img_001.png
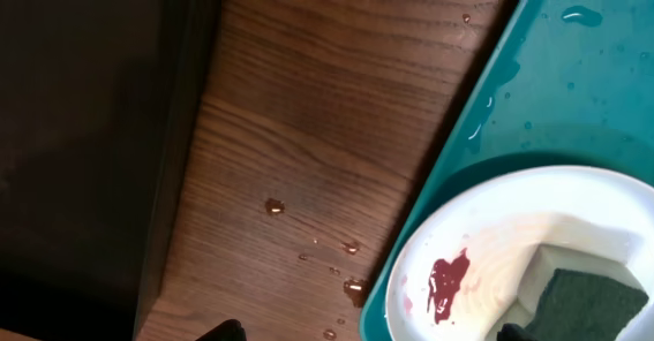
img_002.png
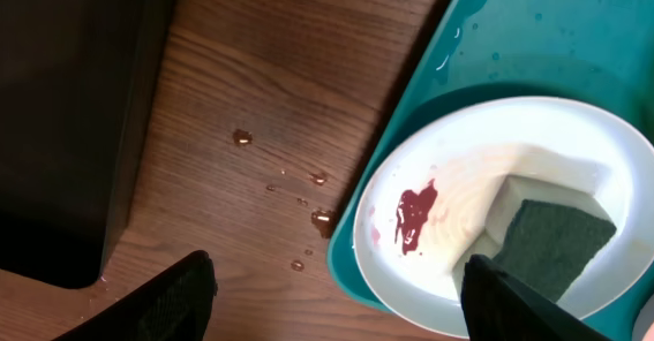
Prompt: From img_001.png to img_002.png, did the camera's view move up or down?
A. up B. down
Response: B. down

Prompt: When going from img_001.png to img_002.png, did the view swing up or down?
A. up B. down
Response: B. down

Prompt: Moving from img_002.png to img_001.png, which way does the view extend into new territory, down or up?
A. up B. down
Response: A. up

